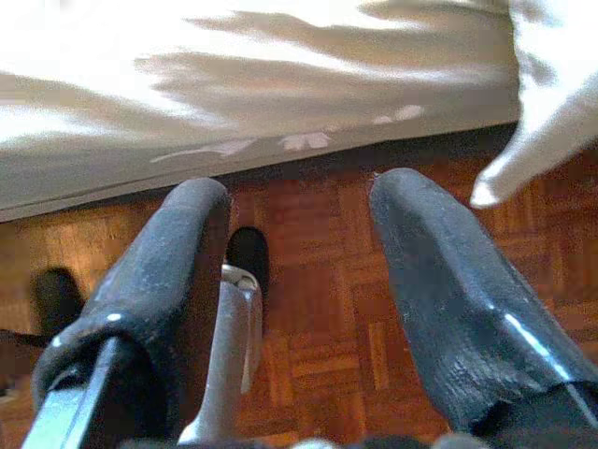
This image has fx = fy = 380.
> Is the point at (566, 261) farther from the camera than the point at (413, 82)?
(a) Yes
(b) No
(a) Yes
> Is the point at (197, 402) farther from the camera than the point at (364, 233)?
(a) Yes
(b) No
(b) No
> What distance separates the point at (152, 25) from the camera?
(a) 34.0 cm
(b) 58.7 cm
(c) 11.4 cm
(d) 19.7 cm
(d) 19.7 cm
> Please report the distance between the lens and the point at (175, 49).
(a) 38.7 cm
(b) 20.1 cm
(b) 20.1 cm
> distance from the point at (566, 261) to the point at (197, 402)?
(a) 84.8 cm
(b) 57.3 cm
(a) 84.8 cm
